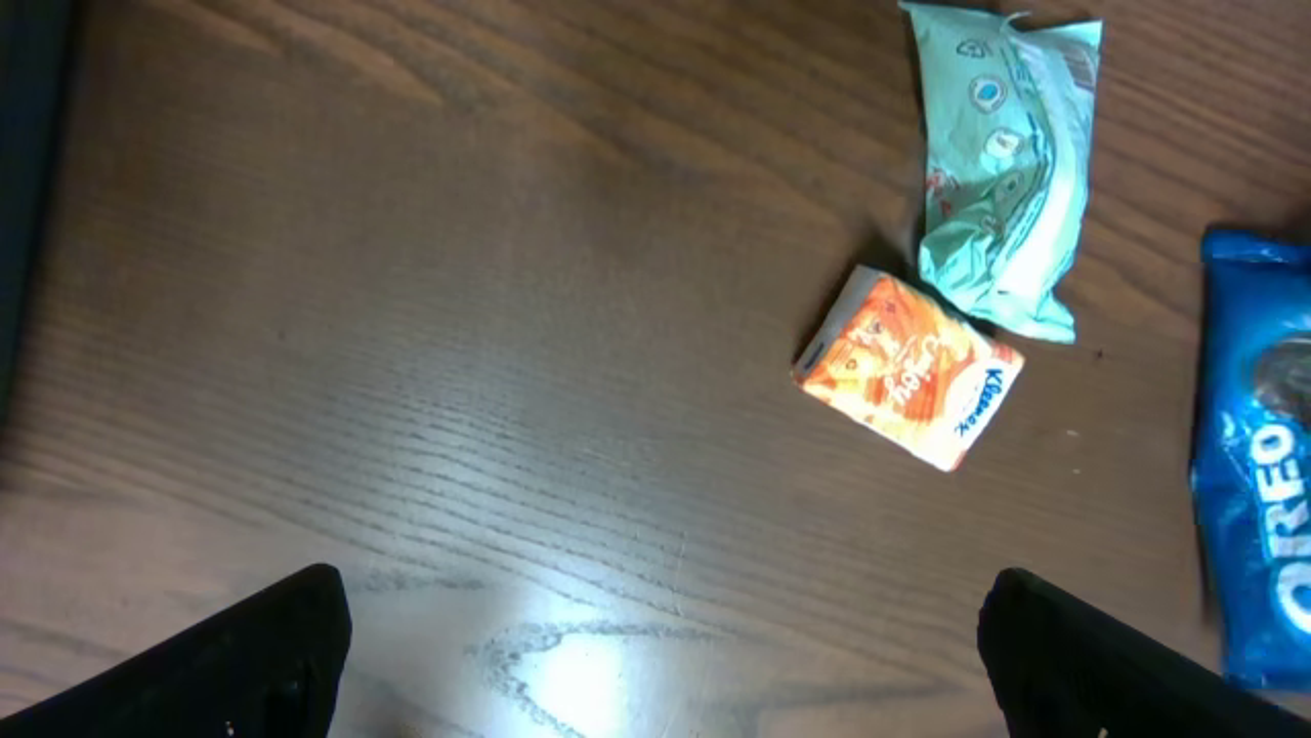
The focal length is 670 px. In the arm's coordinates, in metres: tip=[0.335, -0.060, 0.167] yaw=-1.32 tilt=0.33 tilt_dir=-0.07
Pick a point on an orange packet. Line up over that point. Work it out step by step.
Orange packet: pixel (898, 365)
Where the gripper would land: (611, 392)
Offset right in the picture ~ 0.105 m
Offset up in the picture ~ 0.015 m
Picture right, in the arm's axes = (cos(yaw), sin(yaw)) = (cos(-1.32), sin(-1.32)) = (0.248, -0.969)
Picture up, in the arm's axes = (-sin(yaw), cos(yaw)) = (0.969, 0.248)
Move = offset right * picture right + offset up * picture up = 0.105 * (0.248, -0.969) + 0.015 * (0.969, 0.248) = (0.041, -0.098) m
Target = tip + move = (0.335, -0.060) + (0.041, -0.098) = (0.376, -0.158) m
Distance to move = sqrt(0.041**2 + (-0.098)**2) = 0.106 m
Already lined up (within 0.02 m)? 0.106 >= 0.02, so no
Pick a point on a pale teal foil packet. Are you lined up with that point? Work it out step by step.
Pale teal foil packet: pixel (1008, 78)
Where the gripper would land: (611, 392)
Offset right in the picture ~ 0.135 m
Offset up in the picture ~ 0.117 m
Picture right, in the arm's axes = (cos(yaw), sin(yaw)) = (cos(-1.32), sin(-1.32)) = (0.248, -0.969)
Picture up, in the arm's axes = (-sin(yaw), cos(yaw)) = (0.969, 0.248)
Move = offset right * picture right + offset up * picture up = 0.135 * (0.248, -0.969) + 0.117 * (0.969, 0.248) = (0.147, -0.102) m
Target = tip + move = (0.335, -0.060) + (0.147, -0.102) = (0.482, -0.162) m
Distance to move = sqrt(0.147**2 + (-0.102)**2) = 0.179 m
Lined up (within 0.02 m)? 0.179 >= 0.02, so no
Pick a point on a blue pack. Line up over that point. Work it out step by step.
Blue pack: pixel (1254, 408)
Where the gripper would land: (611, 392)
Offset right in the picture ~ 0.270 m
Offset up in the picture ~ -0.005 m
Picture right, in the arm's axes = (cos(yaw), sin(yaw)) = (cos(-1.32), sin(-1.32)) = (0.248, -0.969)
Picture up, in the arm's axes = (-sin(yaw), cos(yaw)) = (0.969, 0.248)
Move = offset right * picture right + offset up * picture up = 0.270 * (0.248, -0.969) + (-0.005) * (0.969, 0.248) = (0.062, -0.263) m
Target = tip + move = (0.335, -0.060) + (0.062, -0.263) = (0.397, -0.323) m
Distance to move = sqrt(0.062**2 + (-0.263)**2) = 0.270 m
Already lined up (within 0.02 m)? 0.270 >= 0.02, so no
